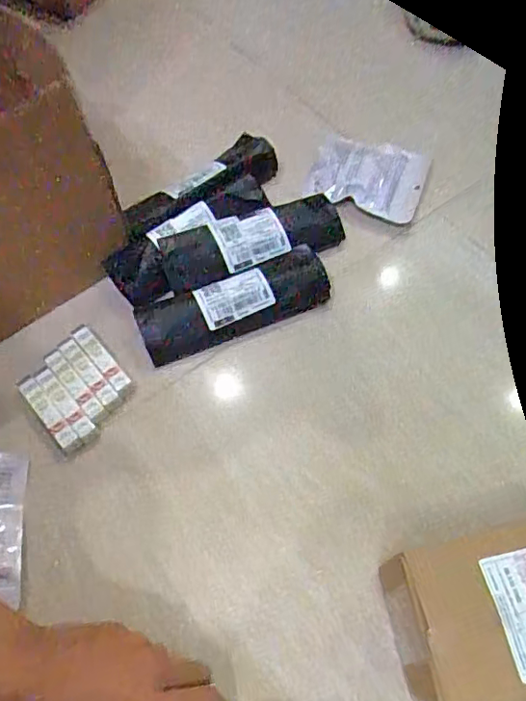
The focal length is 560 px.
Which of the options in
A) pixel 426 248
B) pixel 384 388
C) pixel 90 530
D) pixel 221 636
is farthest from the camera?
pixel 426 248

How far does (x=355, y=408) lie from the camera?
56.0cm

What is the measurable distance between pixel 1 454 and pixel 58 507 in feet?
0.27

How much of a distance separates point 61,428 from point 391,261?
1.293 feet

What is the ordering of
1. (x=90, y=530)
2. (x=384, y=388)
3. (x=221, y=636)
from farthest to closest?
(x=384, y=388) > (x=90, y=530) > (x=221, y=636)

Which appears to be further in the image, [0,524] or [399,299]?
[399,299]

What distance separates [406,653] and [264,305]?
337 mm

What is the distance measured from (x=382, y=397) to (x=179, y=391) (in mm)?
206

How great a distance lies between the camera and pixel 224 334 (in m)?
0.60

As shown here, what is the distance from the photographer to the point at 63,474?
0.53 meters

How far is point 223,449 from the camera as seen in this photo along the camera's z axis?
1.779 feet

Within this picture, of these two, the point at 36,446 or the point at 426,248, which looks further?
the point at 426,248

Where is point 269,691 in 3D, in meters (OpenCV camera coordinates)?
(0.005, 0.265, 0.431)

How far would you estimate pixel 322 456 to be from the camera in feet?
1.76

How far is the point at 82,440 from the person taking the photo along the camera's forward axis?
21.16 inches

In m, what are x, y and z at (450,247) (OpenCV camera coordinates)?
(0.209, -0.115, 0.622)

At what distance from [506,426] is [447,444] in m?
0.06

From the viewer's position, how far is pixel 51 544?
0.49 meters

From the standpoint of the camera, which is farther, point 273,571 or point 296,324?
point 296,324

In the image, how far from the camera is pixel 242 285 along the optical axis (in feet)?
1.90

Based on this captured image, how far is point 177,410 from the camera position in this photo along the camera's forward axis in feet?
1.83

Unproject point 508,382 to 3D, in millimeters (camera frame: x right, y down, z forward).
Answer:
(239, 32, 544)

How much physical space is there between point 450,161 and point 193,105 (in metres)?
0.32
